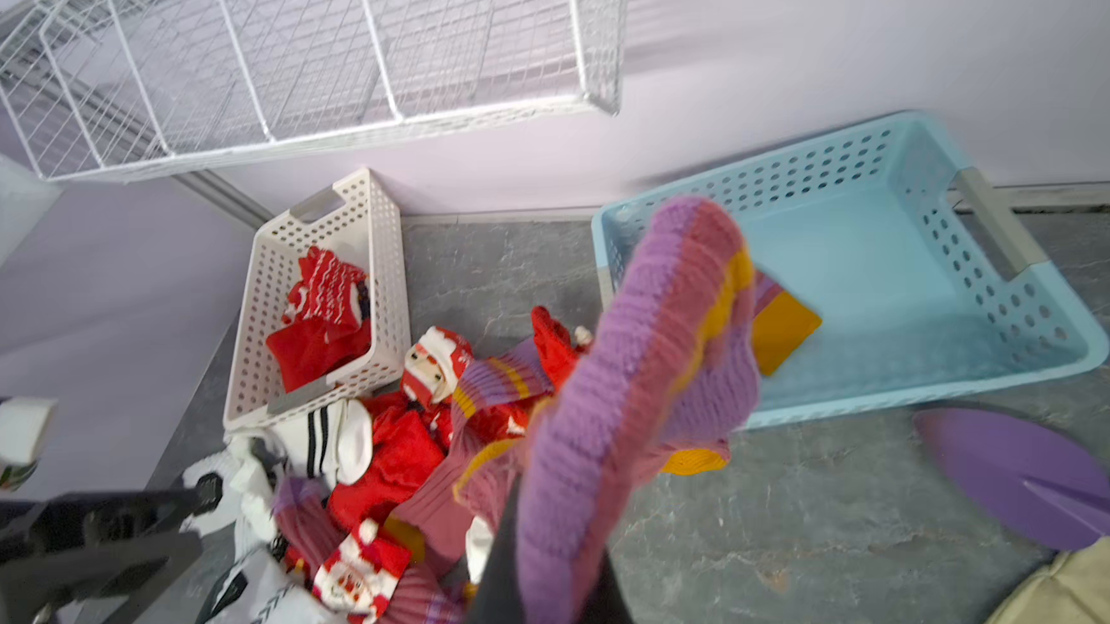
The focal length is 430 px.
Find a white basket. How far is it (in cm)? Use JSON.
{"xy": [344, 228], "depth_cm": 66.7}
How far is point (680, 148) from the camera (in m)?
0.427
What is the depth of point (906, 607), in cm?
29.1
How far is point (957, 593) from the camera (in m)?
0.286
